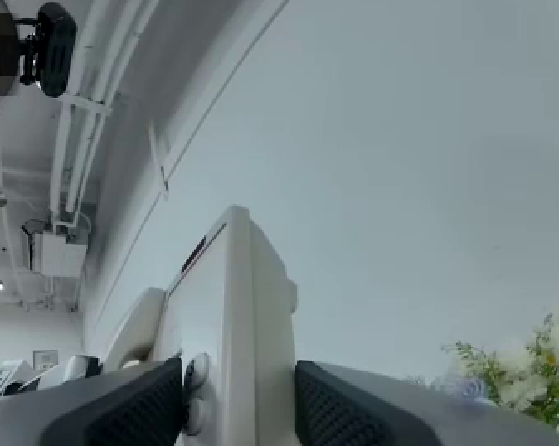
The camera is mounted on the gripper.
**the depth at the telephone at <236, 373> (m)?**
It's about 0.075 m away.

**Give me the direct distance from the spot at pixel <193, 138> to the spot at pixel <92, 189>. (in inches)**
roughly 91.8 in

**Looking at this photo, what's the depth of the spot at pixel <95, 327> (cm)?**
Its depth is about 254.2 cm.

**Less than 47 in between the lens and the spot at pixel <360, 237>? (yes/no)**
yes

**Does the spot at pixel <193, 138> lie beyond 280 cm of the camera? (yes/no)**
no

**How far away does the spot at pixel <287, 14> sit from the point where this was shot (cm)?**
Estimated at 78.9 cm.

